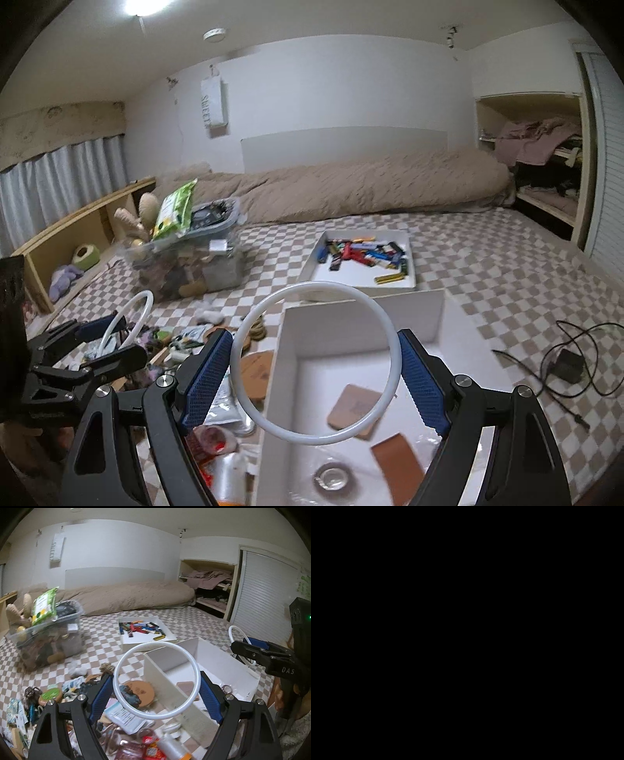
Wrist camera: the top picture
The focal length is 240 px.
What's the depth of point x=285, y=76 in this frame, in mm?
951 millimeters

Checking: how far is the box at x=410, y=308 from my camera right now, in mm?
353 millimeters

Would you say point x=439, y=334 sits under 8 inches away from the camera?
nope

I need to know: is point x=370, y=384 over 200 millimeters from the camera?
yep

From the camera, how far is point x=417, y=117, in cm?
102.7 centimeters

